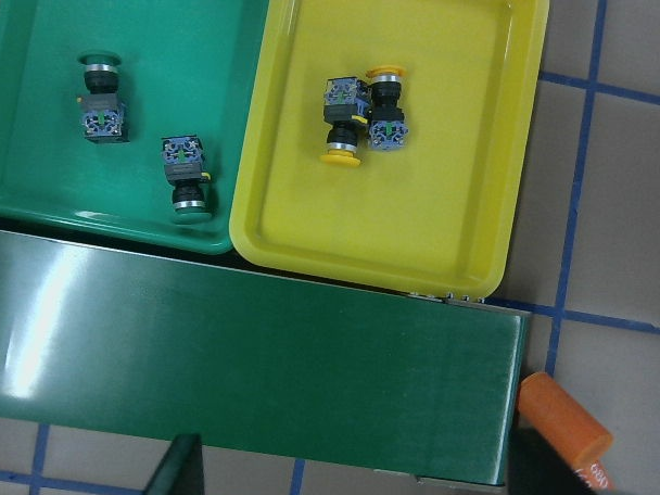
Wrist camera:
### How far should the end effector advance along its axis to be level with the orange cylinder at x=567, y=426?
Roughly 27cm

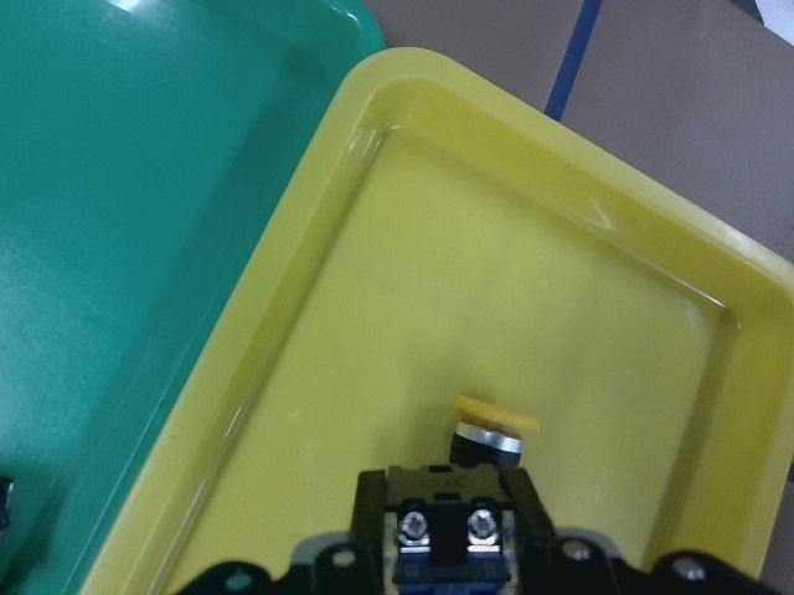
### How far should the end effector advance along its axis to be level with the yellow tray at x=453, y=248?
Roughly 12cm

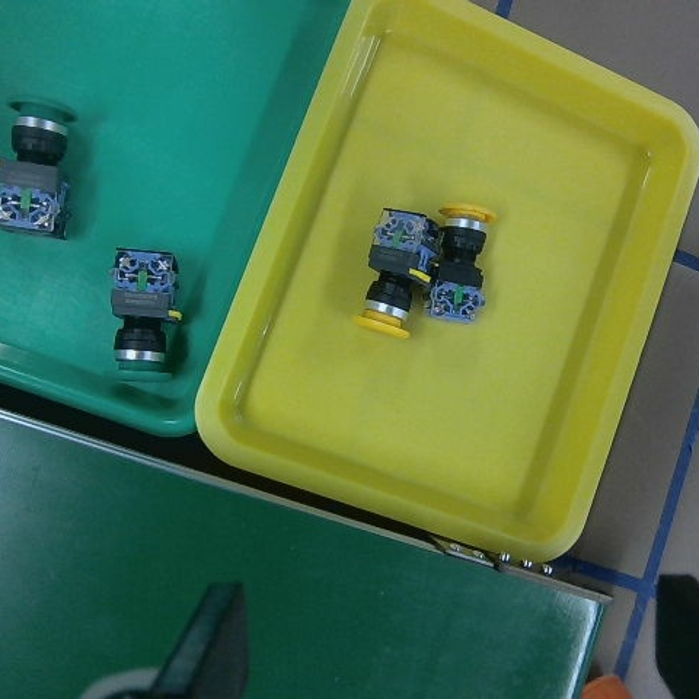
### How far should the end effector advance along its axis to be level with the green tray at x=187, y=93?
Roughly 29cm

